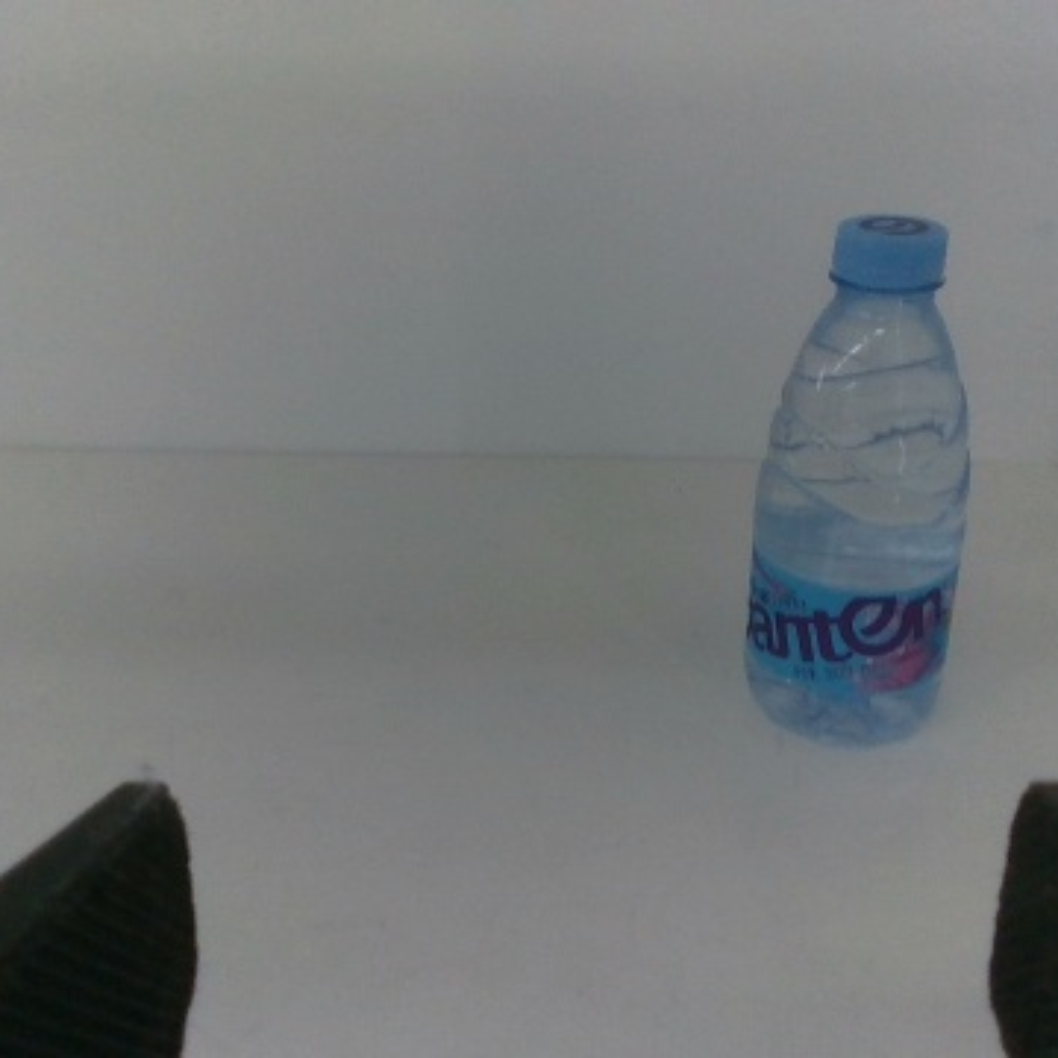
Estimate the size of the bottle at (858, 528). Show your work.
Actual size: about 17.0 cm
Edge pixels: (841, 743), (885, 216)
Size in the image = sqrt((885 - 841)^2 + (743 - 216)^2) = 529 px
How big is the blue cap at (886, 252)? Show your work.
Actual size: about 3.1 cm
Edge pixels: (833, 252), (944, 252)
Size in the image = 944 - 833 = 111 px
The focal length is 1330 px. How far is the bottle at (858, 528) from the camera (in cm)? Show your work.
Depth = focal length * actual size / size in the image = 1330 * 17.0 / 529 = 42.7 cm
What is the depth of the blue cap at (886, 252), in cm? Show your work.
Depth = focal length * actual size / size in the image = 1330 * 3.1 / 111 = 37.1 cm
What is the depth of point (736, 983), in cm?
35.9
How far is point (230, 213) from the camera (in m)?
0.61
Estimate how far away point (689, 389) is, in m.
0.63
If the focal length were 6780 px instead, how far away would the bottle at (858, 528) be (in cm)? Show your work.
Depth = focal length * actual size / size in the image = 6780 * 17.0 / 529 = 217.9 cm
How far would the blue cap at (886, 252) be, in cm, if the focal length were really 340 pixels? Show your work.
Depth = focal length * actual size / size in the image = 340 * 3.1 / 111 = 9.5 cm
